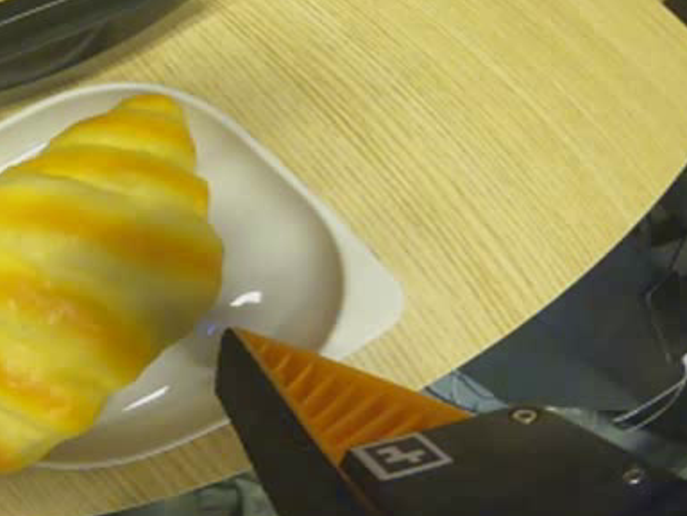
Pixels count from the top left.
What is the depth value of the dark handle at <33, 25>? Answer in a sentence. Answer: The camera is 15.0 centimeters from the dark handle at <33, 25>.
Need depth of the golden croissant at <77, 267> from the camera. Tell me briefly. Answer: Roughly 12.3 centimeters from the viewpoint.
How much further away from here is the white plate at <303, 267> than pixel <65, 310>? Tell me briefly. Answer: Estimated 7.1 centimeters.
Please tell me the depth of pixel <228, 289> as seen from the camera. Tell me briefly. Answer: About 18.2 centimeters from the camera.
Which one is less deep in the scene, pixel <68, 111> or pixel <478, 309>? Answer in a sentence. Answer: Pixel <68, 111> is nearer the lens.
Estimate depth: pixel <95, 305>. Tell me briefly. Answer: About 12.4 centimeters from the camera.
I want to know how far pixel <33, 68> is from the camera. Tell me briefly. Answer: Looks like 17.1 centimeters.
